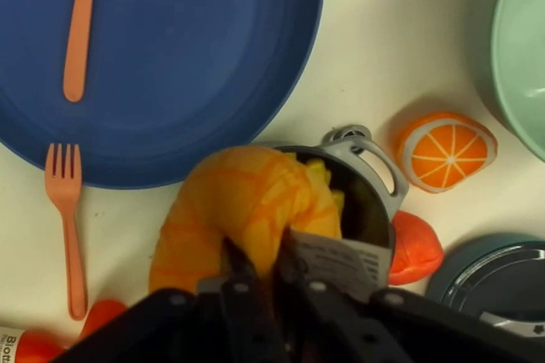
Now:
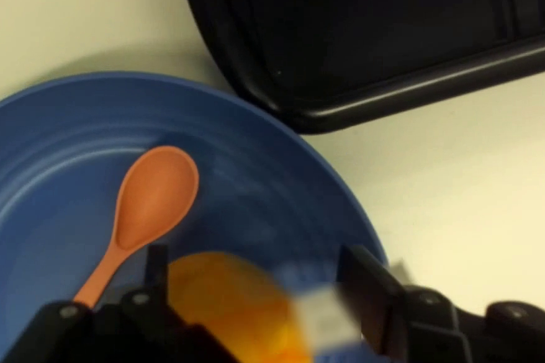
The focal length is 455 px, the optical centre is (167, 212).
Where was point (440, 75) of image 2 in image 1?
out of view
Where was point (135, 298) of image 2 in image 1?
on the gripper
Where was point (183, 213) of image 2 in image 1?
out of view
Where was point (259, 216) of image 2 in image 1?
out of view
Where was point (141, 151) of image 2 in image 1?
out of view
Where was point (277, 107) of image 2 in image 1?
out of view
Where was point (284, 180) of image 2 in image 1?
out of view
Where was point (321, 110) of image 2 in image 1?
out of view
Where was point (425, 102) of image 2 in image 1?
out of view
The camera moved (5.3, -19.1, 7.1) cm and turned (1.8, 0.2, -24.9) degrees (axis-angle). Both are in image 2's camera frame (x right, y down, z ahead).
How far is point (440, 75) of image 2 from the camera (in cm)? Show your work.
In image 1: out of view, so can't triangulate
Depth: about 19.4 cm
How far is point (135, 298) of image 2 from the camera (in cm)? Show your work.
In image 1: it moves with the camera, so can't triangulate
Depth: about 12.2 cm
